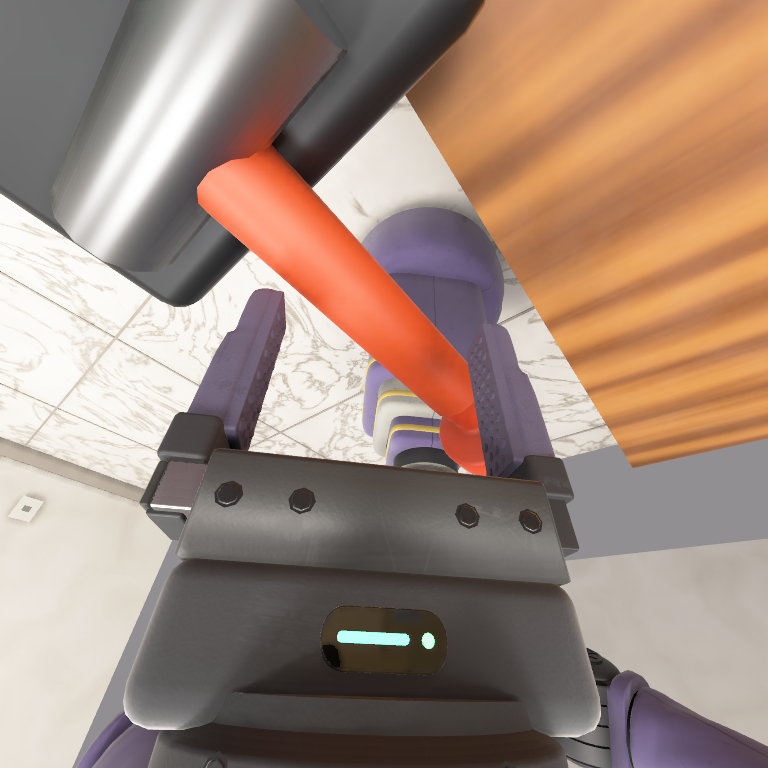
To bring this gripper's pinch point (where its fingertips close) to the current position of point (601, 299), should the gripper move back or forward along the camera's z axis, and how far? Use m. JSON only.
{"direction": "forward", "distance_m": 0.091}

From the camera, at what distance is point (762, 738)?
202.6cm

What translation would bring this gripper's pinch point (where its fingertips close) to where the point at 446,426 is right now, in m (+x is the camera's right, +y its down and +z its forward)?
(0.036, 0.045, 0.069)

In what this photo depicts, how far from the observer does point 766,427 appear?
304 millimetres

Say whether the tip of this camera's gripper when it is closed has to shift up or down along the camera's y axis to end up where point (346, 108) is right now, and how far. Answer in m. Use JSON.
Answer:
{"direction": "up", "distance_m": 0.053}

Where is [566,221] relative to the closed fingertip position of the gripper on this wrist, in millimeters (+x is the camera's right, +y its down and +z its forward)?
(97, -64, 57)

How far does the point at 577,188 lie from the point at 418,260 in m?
0.67

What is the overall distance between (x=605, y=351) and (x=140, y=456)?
2543mm

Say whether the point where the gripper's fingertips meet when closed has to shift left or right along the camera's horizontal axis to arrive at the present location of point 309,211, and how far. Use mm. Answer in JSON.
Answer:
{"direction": "left", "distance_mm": 22}

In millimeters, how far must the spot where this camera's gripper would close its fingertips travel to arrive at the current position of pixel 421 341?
19

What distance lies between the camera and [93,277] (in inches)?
45.69

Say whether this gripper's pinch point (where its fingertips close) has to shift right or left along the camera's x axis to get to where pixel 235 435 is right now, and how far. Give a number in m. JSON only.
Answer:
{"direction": "left", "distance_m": 0.035}

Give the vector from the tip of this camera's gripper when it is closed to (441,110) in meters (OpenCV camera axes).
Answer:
(0.026, -0.098, 0.025)

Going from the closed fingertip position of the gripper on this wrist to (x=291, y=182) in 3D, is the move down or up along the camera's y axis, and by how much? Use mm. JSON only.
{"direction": "up", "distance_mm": 37}

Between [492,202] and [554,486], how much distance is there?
15.3 cm

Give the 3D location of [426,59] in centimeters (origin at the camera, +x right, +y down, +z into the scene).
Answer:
(1.1, -8.2, 9.0)

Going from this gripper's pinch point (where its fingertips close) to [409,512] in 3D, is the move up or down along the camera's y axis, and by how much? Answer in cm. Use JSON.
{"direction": "down", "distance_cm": 4.6}

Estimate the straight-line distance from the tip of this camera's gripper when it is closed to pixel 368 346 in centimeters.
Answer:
1.2

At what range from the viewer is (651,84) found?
0.14 metres

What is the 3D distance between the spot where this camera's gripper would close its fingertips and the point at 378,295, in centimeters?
1.1
